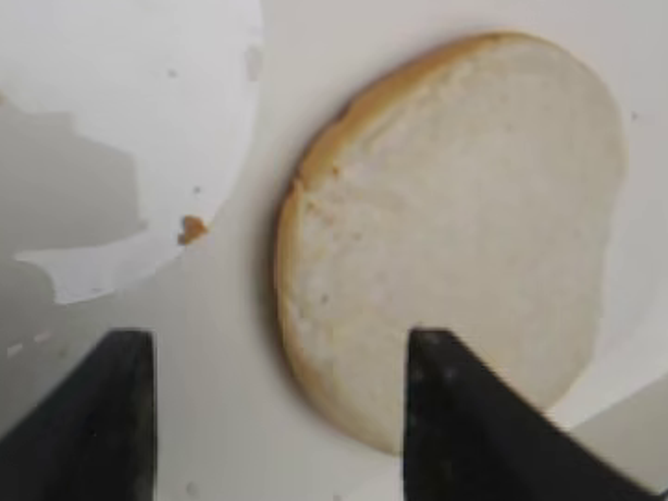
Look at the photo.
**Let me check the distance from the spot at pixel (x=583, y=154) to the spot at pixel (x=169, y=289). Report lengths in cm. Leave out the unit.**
10

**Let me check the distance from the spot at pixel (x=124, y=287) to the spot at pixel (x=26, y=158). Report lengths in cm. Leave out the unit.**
3

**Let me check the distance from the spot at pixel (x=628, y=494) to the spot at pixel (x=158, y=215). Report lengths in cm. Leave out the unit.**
10

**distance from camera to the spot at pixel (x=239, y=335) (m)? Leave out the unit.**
0.18

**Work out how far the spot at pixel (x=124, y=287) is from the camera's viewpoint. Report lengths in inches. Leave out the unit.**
6

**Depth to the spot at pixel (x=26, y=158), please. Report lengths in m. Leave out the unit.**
0.14

